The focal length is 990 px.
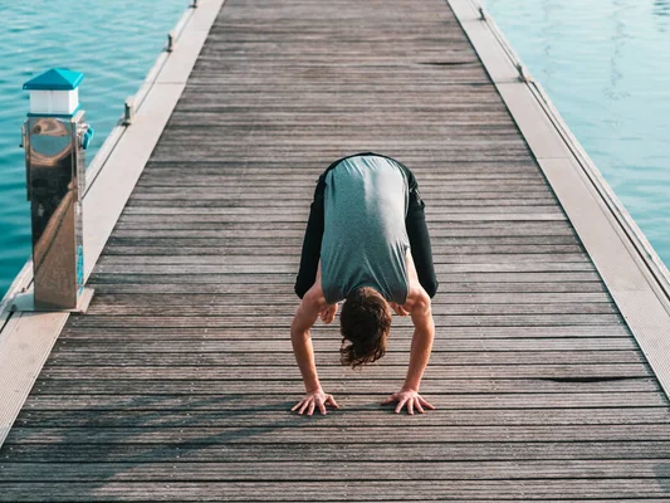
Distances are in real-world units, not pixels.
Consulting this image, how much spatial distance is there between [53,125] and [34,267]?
723mm

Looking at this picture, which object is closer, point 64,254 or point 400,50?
point 64,254

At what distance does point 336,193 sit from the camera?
3.83 m

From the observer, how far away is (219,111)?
7915 mm

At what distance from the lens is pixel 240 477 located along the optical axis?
12.5 feet

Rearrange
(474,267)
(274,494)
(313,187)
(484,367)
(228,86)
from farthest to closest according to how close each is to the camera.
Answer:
(228,86)
(313,187)
(474,267)
(484,367)
(274,494)

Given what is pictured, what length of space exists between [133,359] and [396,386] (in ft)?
4.01

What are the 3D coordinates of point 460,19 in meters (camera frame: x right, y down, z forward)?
(1.33, -2.46, 10.50)

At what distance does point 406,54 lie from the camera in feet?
31.1

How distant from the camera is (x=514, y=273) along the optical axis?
5.45 metres

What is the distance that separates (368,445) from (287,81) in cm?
524

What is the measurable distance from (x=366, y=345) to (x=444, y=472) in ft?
2.44

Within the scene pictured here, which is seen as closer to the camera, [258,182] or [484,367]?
[484,367]

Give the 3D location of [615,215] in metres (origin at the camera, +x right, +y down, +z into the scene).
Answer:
(1.73, -0.22, 6.09)

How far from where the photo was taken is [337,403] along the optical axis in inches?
169

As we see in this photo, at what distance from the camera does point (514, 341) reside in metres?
4.78

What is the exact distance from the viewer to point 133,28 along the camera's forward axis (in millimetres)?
14881

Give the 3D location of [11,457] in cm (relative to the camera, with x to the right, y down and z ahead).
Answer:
(-127, 81, 391)

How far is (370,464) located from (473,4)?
323 inches

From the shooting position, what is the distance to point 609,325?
491 cm

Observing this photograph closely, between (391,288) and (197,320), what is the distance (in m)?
1.59

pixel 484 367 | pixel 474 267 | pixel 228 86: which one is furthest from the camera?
pixel 228 86

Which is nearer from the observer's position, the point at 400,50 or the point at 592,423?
the point at 592,423
